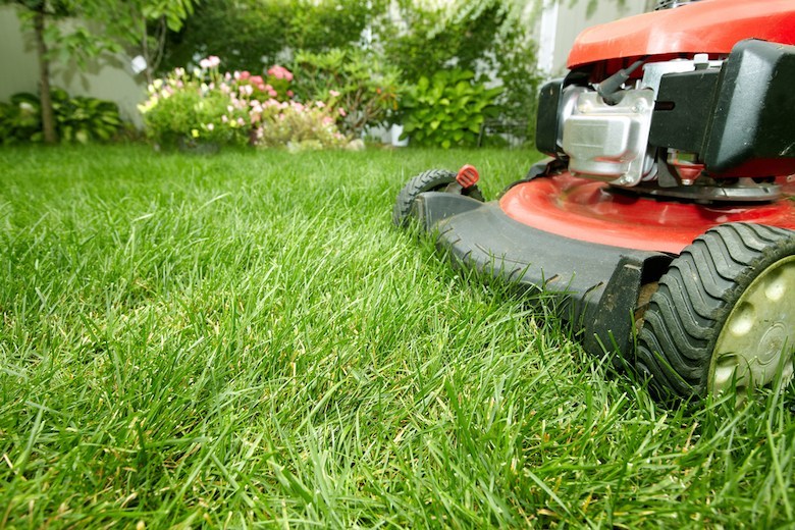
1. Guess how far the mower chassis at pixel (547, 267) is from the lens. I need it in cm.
102.6
